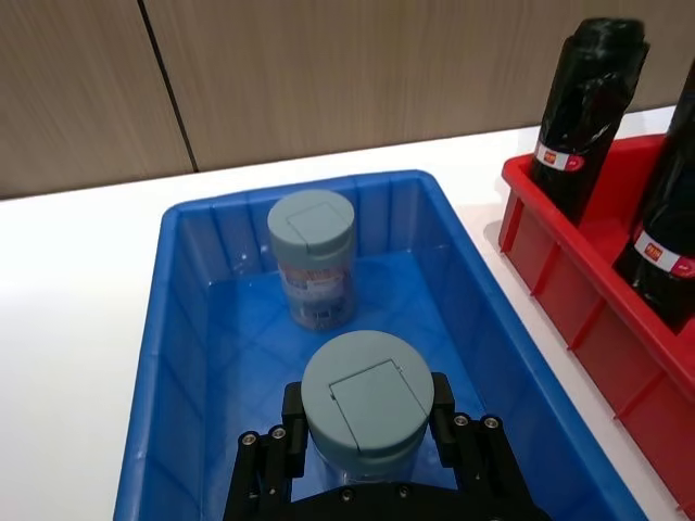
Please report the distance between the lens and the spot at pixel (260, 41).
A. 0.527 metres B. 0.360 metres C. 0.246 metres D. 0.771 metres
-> B.
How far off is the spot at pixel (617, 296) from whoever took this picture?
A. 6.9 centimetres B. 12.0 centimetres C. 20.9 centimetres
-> C.
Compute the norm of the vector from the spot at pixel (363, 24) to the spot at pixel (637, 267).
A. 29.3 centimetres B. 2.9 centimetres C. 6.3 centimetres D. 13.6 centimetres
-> A.
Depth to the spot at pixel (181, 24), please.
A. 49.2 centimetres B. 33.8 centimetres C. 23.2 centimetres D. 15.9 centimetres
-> B.
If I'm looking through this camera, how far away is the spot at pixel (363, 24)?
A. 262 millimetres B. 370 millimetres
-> B.
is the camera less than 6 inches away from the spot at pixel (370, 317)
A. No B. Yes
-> A.
